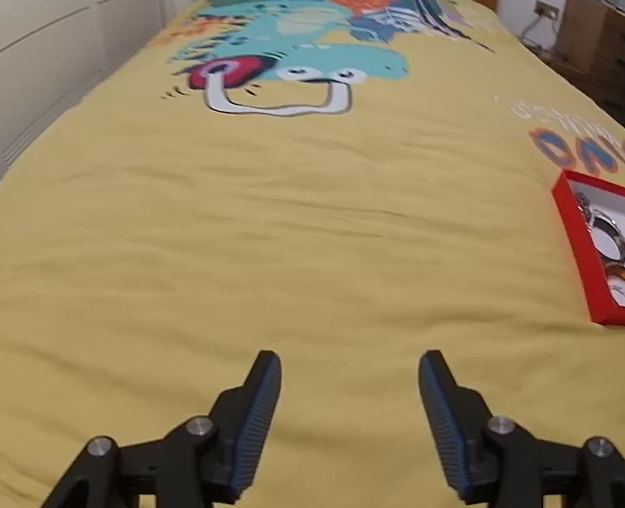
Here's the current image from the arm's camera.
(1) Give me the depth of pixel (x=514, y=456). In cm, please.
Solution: 5.9
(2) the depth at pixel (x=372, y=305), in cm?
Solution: 28.1
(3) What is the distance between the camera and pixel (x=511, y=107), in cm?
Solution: 53.1
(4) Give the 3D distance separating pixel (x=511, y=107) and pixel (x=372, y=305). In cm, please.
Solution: 50.9
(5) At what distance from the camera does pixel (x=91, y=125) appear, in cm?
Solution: 55.8
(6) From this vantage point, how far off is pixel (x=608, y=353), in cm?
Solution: 22.2
